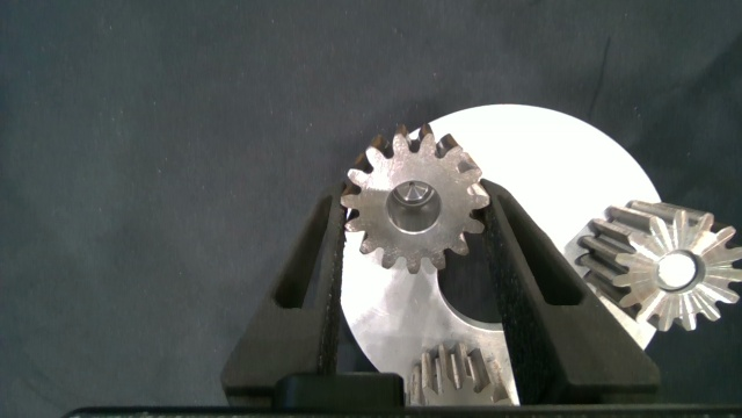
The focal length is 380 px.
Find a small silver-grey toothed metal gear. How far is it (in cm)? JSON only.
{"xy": [455, 379], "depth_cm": 14.0}
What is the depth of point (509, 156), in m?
0.148
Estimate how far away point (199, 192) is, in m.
0.169
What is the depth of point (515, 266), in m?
0.087
